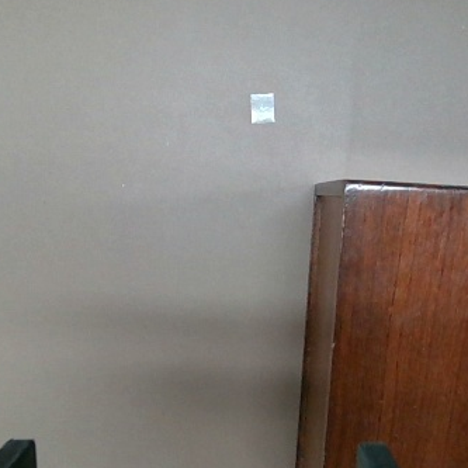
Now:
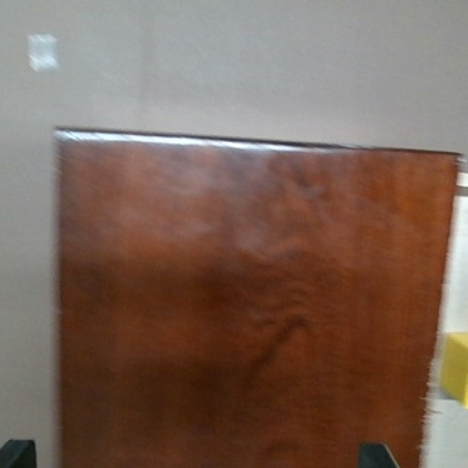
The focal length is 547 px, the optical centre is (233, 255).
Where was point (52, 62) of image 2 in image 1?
[270, 117]
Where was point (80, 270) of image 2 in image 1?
[358, 309]
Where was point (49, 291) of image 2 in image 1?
[255, 326]
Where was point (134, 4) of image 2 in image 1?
[346, 63]
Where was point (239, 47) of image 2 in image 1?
[443, 99]
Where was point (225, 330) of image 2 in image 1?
out of view
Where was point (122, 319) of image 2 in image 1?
[393, 355]
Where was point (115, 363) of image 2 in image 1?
[383, 396]
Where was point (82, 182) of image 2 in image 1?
[365, 228]
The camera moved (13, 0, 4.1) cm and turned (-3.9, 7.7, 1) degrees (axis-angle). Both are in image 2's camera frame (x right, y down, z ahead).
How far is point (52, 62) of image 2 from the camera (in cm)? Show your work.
Same point in image 1: (270, 117)
Lens distortion: small
With the camera's turn undone = (270, 117) rotated by (3.9, -7.7, -1) degrees = (194, 77)
Parallax in x = 194 - 52 = 142 px
Pixels from centre = 194 - 233 = -39 px
Depth = (focal length · move right - pixels from centre · move ahead) / parallax = (547 · 13 - (-39) · 4.1) / 142 = (7111 - (-159.9)) / 142 = 7270.9 / 142 = 51.2 cm
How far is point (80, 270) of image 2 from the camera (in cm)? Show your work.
Same point in image 1: (358, 309)
Lens distortion: small
With the camera's turn undone = (358, 309) rotated by (3.9, -7.7, -1) degrees = (283, 269)
Parallax in x = 283 - 80 = 203 px
Pixels from centre = 283 - 233 = 50 px
Depth = (focal length · move right - pixels from centre · move ahead) / parallax = (547 · 13 - 50 · 4.1) / 203 = (7111 - 205) / 203 = 6906 / 203 = 34.0 cm
